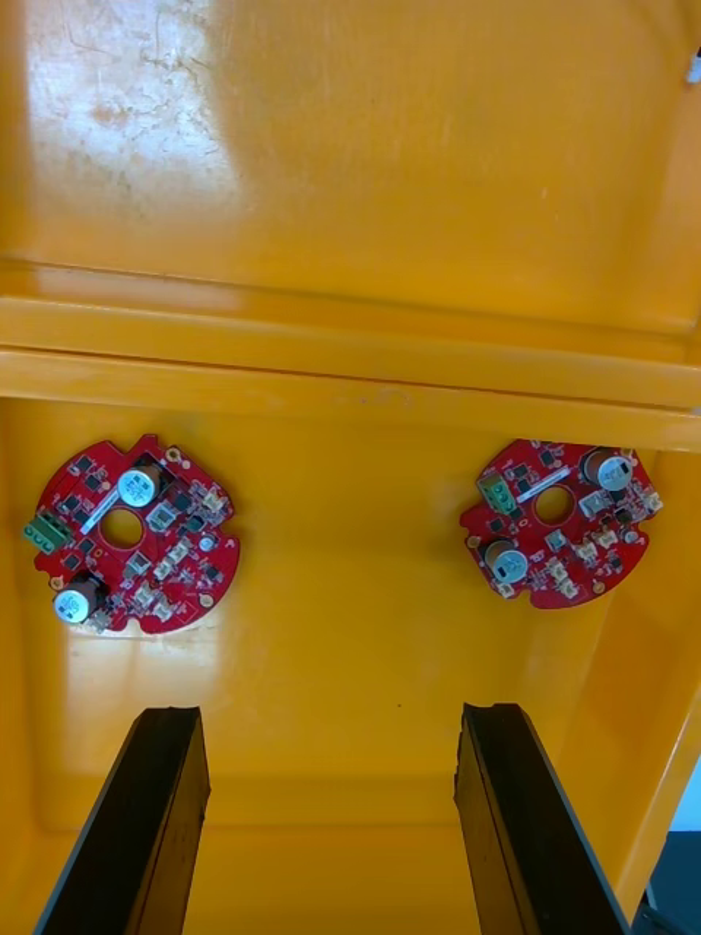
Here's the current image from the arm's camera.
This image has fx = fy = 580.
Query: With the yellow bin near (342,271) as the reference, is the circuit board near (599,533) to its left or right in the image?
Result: right
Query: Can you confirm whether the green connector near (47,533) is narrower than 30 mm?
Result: yes
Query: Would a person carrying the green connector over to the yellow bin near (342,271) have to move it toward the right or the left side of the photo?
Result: right
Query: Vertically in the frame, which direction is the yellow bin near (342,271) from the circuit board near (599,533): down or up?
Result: up
